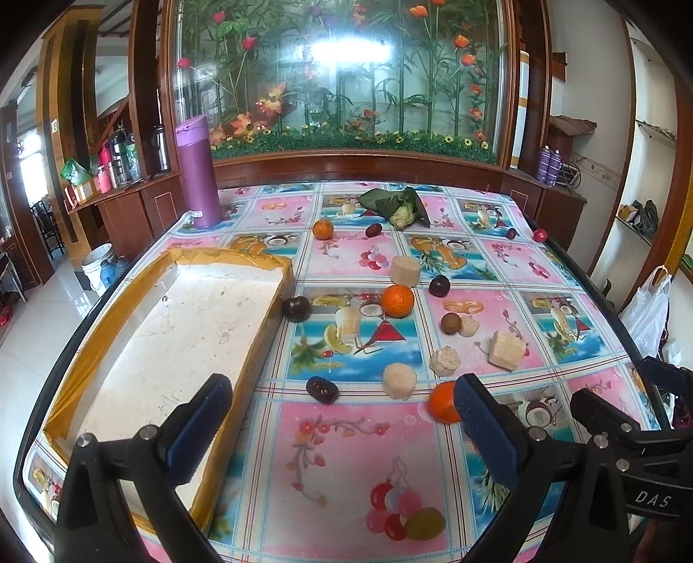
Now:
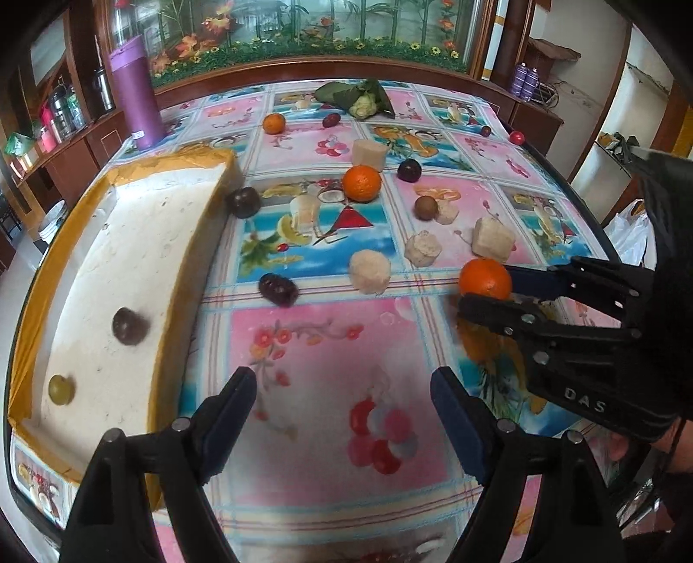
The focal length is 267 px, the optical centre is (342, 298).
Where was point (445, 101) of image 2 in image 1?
[476, 204]
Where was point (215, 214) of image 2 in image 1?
[272, 317]
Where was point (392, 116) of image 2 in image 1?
[427, 224]
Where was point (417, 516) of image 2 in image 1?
out of view
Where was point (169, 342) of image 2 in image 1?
[229, 420]
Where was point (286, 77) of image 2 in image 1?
[331, 168]
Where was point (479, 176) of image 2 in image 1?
[502, 285]
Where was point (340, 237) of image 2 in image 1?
[376, 349]
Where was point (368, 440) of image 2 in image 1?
[384, 514]
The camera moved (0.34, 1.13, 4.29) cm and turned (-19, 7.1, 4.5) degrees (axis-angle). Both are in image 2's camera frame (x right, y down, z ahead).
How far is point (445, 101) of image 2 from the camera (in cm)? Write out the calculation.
Match in image 1: (476, 204)
Lens distortion: too large to triangulate
Depth ≈ 39.6 cm
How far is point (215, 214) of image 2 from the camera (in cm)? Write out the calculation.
Match in image 1: (272, 317)
Lens distortion: too large to triangulate
Depth ≈ 17.9 cm
